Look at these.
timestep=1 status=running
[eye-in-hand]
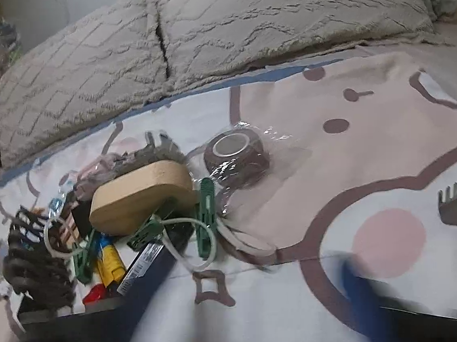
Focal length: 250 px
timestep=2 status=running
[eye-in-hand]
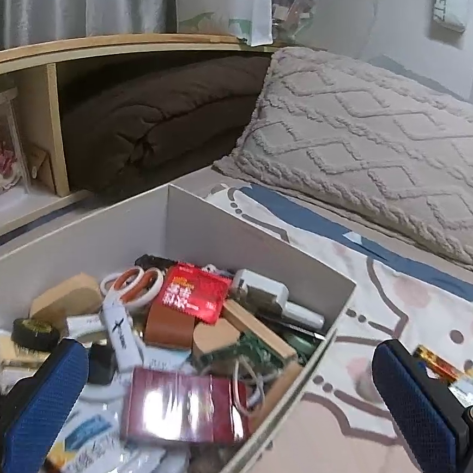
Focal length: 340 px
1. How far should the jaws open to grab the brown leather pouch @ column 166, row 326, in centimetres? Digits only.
4.5
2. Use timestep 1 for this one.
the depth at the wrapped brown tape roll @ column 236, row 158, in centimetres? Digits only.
17.8
